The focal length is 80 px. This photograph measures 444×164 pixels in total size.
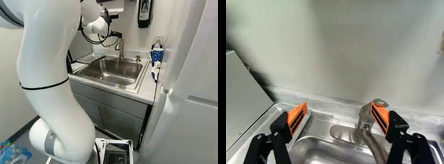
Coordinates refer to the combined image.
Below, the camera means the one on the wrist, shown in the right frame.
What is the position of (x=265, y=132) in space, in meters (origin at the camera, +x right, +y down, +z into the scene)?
(-0.331, 0.215, 0.364)

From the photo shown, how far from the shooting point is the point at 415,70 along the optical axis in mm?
229

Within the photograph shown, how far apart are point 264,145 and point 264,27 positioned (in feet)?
1.15

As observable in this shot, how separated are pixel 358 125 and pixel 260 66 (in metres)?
0.52

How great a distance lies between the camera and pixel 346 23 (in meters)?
0.20

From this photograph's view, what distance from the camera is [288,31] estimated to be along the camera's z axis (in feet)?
0.83

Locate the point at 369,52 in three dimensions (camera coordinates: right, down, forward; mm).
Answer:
(89, -95, 231)

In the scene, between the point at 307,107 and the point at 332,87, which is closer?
the point at 332,87

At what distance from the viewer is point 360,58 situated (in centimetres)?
24.9

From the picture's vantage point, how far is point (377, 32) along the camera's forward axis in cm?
19.9

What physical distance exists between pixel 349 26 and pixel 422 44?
0.18 meters

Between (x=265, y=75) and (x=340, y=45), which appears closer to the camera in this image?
(x=340, y=45)

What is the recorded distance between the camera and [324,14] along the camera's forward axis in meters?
0.20

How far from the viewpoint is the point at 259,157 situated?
0.08 meters

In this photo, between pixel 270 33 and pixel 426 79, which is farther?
pixel 270 33

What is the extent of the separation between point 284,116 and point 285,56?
0.28m

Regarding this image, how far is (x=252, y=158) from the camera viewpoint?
0.08 metres

